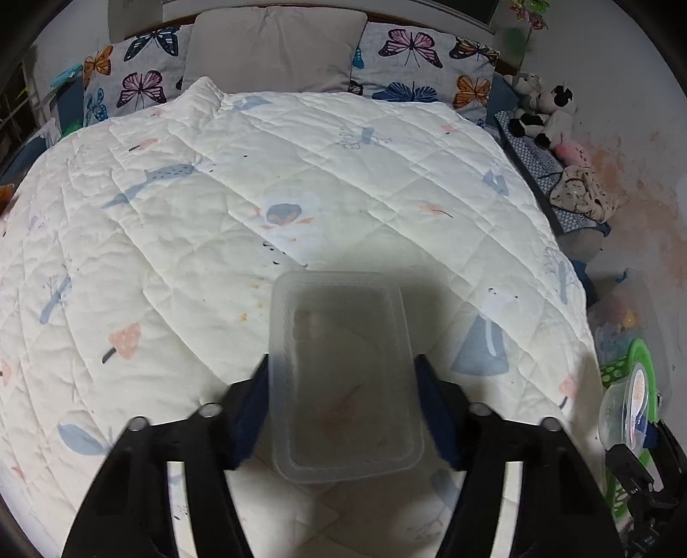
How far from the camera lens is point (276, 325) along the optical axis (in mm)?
132

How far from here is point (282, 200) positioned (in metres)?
0.170

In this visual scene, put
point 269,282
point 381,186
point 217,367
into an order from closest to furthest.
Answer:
point 217,367, point 269,282, point 381,186

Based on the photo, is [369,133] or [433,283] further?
[369,133]

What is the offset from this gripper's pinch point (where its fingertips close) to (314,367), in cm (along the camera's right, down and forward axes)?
(-1.4, 0.2, -0.5)

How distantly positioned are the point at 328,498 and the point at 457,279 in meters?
0.151

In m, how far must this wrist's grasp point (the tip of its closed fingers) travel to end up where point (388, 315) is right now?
0.037

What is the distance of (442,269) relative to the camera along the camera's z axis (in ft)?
0.547

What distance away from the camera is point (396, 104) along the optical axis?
28.9 centimetres

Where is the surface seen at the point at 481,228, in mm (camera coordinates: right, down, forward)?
(116, -53, 196)

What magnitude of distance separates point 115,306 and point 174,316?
0.047 m

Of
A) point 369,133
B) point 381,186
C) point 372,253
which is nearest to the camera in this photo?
point 372,253

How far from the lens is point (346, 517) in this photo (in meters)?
0.093

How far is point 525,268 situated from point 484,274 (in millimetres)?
55

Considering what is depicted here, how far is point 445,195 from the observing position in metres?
0.206

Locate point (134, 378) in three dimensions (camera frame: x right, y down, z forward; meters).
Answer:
(-0.111, 0.046, 0.103)

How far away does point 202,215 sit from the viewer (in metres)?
0.155

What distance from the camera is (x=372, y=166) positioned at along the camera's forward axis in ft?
0.671

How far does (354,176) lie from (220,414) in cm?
18.5

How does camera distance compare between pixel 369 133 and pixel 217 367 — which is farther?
pixel 369 133

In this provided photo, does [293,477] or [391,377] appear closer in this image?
[293,477]

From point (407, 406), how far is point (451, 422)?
54mm

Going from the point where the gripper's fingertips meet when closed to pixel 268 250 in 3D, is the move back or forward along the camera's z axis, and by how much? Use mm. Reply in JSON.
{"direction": "forward", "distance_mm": 20}

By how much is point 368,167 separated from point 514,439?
210 millimetres

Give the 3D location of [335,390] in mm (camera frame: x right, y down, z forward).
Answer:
(-4, 48, 122)

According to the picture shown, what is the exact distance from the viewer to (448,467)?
11.0 cm

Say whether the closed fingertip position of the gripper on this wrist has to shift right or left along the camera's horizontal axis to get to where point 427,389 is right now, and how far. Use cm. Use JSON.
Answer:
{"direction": "right", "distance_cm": 3.3}
